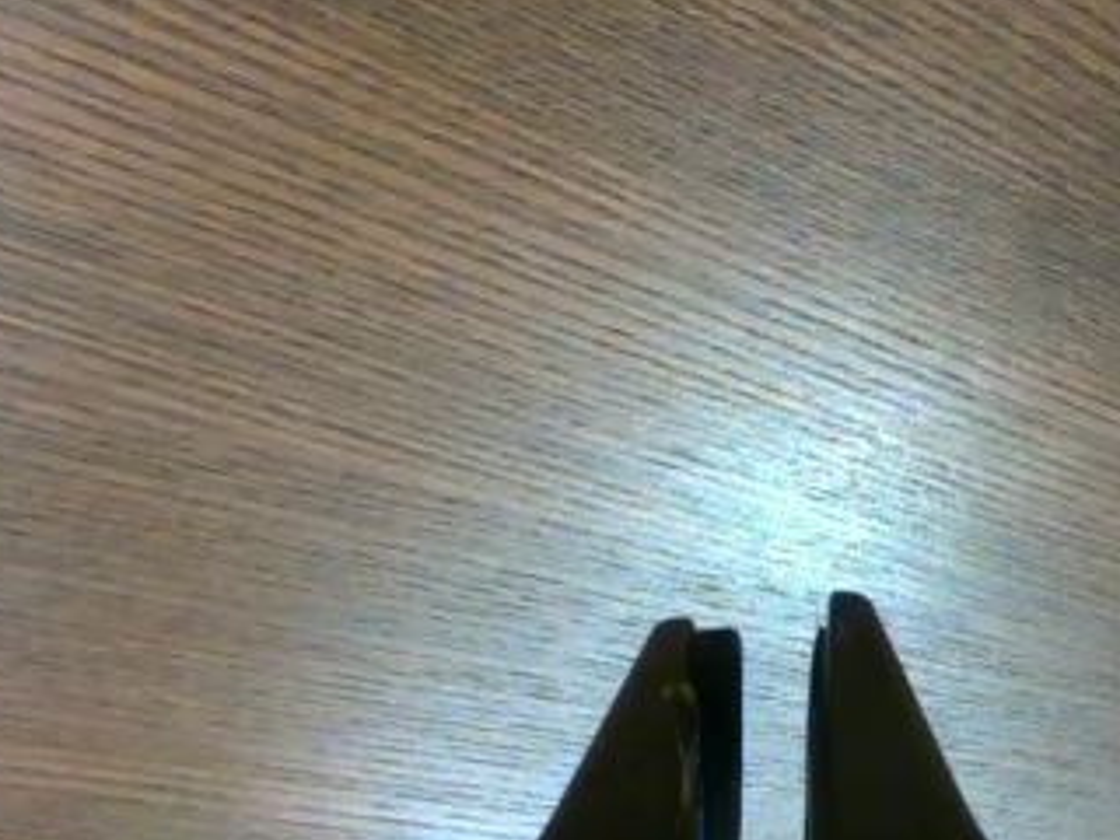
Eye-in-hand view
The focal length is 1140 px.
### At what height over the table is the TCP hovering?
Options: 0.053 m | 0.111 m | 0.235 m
0.053 m

